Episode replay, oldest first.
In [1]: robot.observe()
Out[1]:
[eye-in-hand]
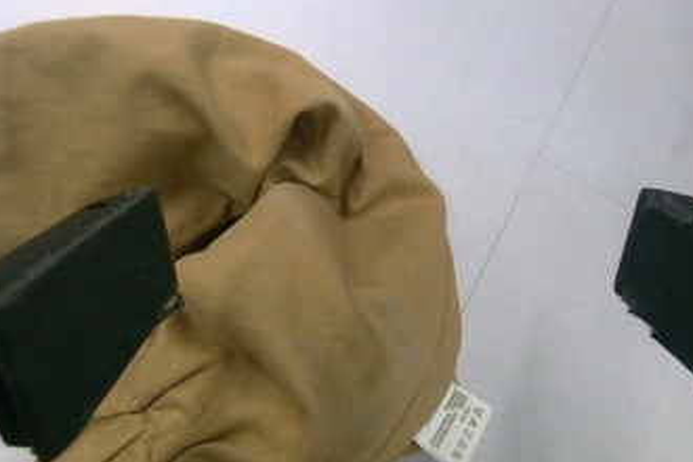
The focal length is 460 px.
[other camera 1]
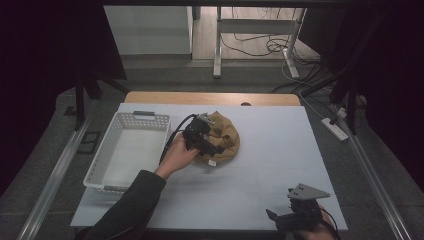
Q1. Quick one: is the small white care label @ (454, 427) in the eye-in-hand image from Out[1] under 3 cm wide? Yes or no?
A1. yes

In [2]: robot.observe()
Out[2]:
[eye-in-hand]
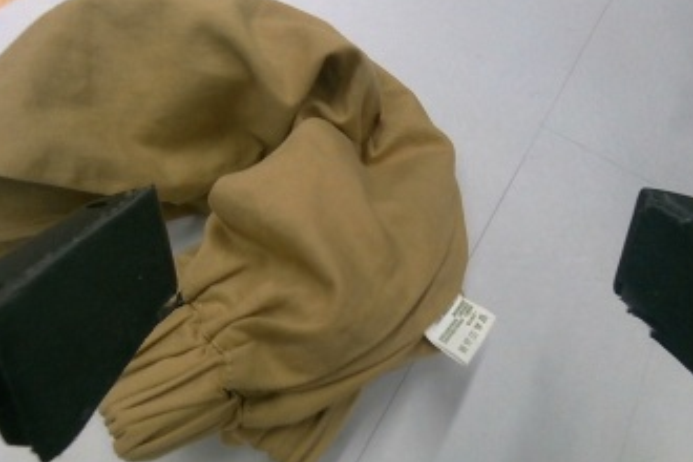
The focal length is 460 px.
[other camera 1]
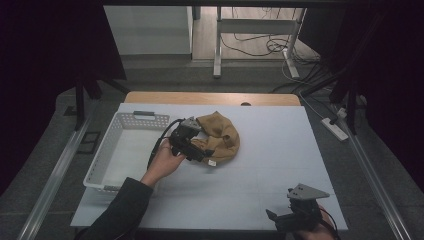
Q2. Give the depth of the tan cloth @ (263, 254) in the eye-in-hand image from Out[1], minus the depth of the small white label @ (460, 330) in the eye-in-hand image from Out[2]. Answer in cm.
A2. -3.0 cm

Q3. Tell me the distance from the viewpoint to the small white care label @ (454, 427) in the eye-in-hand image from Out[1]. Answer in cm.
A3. 14.4 cm

